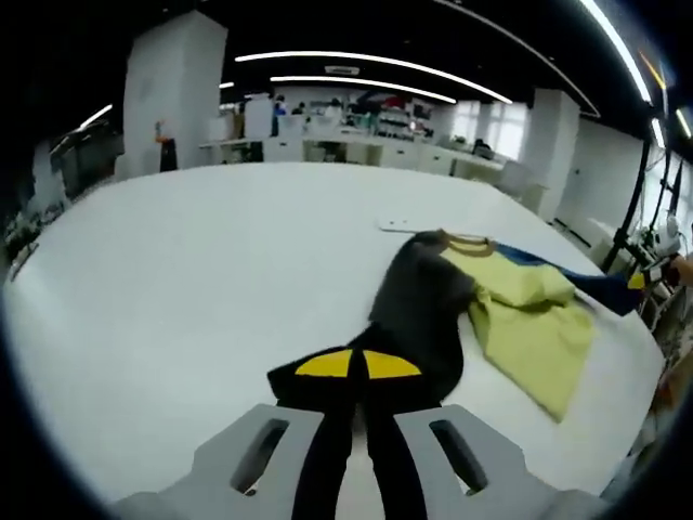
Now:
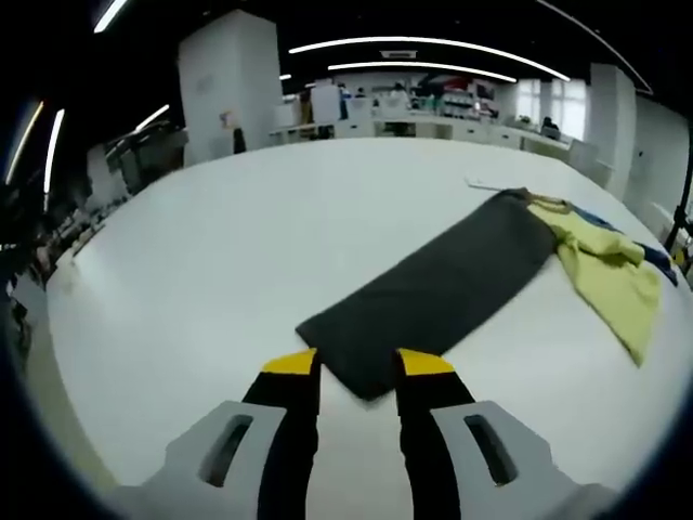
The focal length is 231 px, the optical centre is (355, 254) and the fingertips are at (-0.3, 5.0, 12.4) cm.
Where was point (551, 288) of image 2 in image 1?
[467, 350]
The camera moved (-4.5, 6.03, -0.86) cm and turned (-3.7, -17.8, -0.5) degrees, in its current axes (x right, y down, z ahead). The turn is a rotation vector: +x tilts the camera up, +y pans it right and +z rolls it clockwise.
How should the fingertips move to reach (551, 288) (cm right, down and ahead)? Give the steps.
In image 1: (467, 350)
Lens distortion: too large to triangulate
Depth by eye ~ 17.8 cm
Right of the camera ~ 21.1 cm
Down from the camera ~ 3.7 cm
From the fingertips = (right, down, depth) - fingertips = (21.1, 3.7, 17.8) - (-0.3, 5.0, 12.4) = (21.4, -1.3, 5.4) cm
Between the fingers? no
